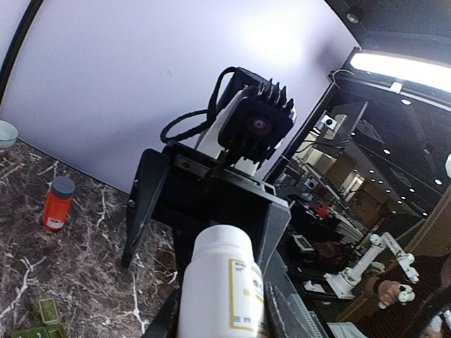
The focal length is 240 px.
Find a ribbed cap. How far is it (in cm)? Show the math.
Position in the image: (216, 235)
Endpoints: (194, 242), (251, 242)
Size in the image = 251 − 194 = 57 px
Physical size ≈ 2.5 cm
Distance = focal length × physical size / size in the image = 240 × 2.5 / 57 = 10.5 cm
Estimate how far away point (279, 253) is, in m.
1.021
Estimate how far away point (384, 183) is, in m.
4.654
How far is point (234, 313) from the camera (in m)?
0.065
